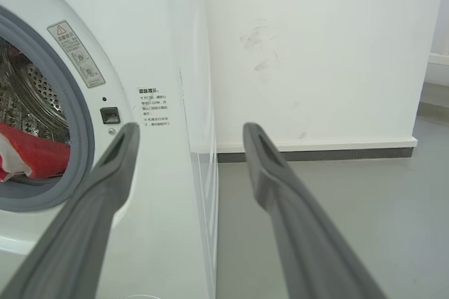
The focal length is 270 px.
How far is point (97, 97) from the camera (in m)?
0.333
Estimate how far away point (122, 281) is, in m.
0.461
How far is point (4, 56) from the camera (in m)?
0.716
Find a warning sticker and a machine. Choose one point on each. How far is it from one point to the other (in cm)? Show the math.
Warning sticker: at (61, 30), depth ≈ 30.3 cm
Machine: at (25, 26), depth ≈ 30.6 cm
Difference in the image plane ≈ 4.4 cm
Depth difference = 30.6 − 30.3 = 0.3 cm
Straight-line distance = √(difference in the image plane² + depth difference²) = √(4.4² + 0.3²) = 4.4 cm
